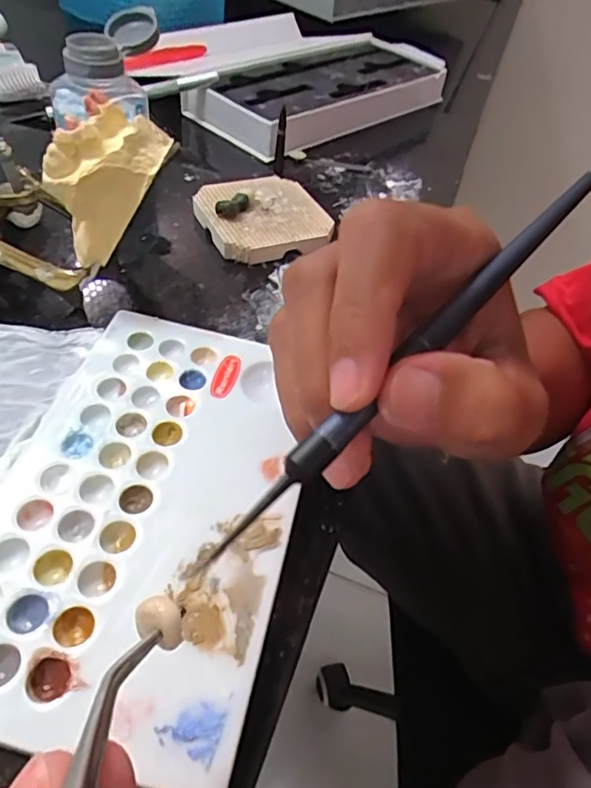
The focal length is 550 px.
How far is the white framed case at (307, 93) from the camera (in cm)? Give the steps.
Edge pixels: (208, 130), (431, 54)
Actual size: about 18.4 cm
Size in the image = sqrt((431 - 208)^2 + (130 - 54)^2) = 236 px
Distance from the camera = focal length * actual size / size in the image = 550 * 18.4 / 236 = 42.9 cm
